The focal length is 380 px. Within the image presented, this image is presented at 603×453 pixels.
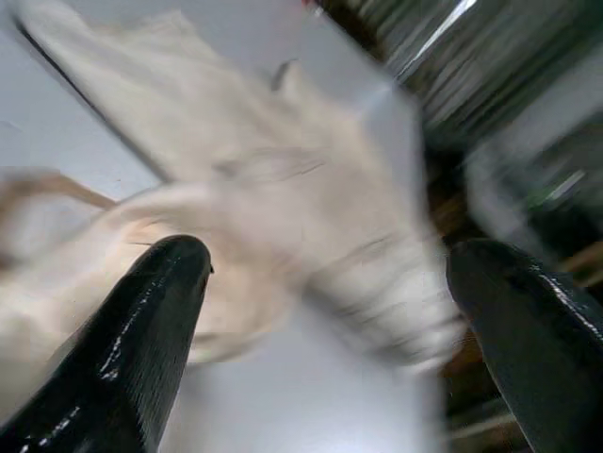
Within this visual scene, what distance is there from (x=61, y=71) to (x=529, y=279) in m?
0.35

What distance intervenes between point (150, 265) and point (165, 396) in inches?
1.02

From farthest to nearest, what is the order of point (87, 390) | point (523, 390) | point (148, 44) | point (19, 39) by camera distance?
1. point (148, 44)
2. point (19, 39)
3. point (523, 390)
4. point (87, 390)

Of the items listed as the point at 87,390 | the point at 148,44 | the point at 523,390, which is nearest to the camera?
the point at 87,390

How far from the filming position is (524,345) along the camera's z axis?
0.07 metres

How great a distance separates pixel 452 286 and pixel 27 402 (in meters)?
0.09

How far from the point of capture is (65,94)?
28.5 centimetres

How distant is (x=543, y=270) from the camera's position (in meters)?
0.07

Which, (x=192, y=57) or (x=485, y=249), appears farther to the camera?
(x=192, y=57)

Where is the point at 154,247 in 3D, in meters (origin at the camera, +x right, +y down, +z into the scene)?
(-0.033, 0.006, 0.087)

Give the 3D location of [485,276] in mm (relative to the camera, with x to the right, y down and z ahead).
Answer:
(41, 12, 84)

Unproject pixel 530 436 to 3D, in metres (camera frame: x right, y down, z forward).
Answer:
(0.045, 0.041, 0.074)

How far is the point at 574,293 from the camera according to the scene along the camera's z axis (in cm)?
6.8

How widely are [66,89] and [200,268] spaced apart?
27.1cm

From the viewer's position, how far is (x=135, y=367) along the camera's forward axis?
0.06 meters

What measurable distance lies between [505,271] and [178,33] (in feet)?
1.46

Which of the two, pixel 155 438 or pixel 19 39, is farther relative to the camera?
pixel 19 39

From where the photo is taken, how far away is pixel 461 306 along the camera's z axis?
0.10 m

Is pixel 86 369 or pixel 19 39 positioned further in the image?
pixel 19 39

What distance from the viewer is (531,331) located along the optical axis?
70 millimetres

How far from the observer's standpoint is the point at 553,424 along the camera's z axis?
0.222 feet

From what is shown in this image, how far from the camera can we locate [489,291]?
0.08m

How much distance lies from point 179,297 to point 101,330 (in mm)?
21
